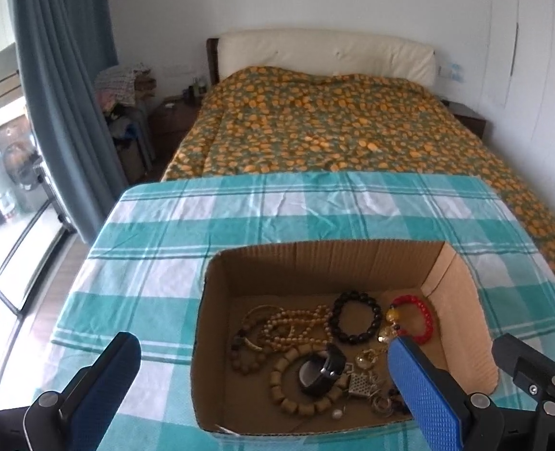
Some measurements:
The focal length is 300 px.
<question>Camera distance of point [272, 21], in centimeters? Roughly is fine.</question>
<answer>~183cm.</answer>
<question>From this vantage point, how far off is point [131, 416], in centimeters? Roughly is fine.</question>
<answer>~26cm.</answer>
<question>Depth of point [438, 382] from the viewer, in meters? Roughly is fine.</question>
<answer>~0.07m.</answer>
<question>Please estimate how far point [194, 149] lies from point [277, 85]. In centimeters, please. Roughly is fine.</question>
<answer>~79cm.</answer>
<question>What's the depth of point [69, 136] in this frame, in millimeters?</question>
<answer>~1253mm.</answer>
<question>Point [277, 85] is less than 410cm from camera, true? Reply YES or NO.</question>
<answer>YES.</answer>
